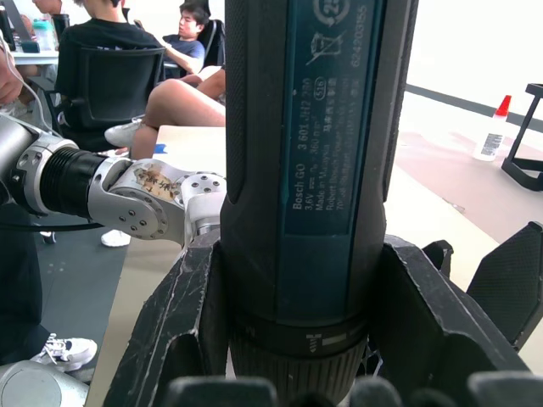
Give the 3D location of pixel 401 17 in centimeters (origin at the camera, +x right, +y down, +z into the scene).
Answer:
(2.2, -3.1, 5.6)

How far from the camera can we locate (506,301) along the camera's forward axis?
136 millimetres

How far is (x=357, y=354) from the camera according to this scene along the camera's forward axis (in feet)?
0.263

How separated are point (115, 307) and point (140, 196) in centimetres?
8.5

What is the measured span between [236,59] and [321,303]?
50mm

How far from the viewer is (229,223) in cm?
7.0

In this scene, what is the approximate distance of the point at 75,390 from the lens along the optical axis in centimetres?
38.0

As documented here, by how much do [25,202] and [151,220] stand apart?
10.0 cm

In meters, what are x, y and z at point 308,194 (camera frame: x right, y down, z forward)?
(0.006, -0.001, 0.061)

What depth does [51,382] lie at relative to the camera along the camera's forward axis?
364 millimetres

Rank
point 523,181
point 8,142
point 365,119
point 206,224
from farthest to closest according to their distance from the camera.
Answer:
1. point 523,181
2. point 8,142
3. point 206,224
4. point 365,119

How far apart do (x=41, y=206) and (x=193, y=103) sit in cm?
91.9

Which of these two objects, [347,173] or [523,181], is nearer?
[347,173]

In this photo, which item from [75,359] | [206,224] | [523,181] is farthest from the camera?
[75,359]

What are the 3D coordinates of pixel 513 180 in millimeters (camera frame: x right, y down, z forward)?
(394, -35, 546)

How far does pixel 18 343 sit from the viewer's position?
859 mm

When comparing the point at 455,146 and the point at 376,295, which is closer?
the point at 376,295

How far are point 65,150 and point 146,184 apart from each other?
0.076 m

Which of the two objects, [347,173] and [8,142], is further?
[8,142]

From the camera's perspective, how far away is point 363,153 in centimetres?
6.0

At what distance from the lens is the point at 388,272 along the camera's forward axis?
7.3 centimetres

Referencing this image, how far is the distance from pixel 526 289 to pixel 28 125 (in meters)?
0.339

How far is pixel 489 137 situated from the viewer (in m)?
0.603
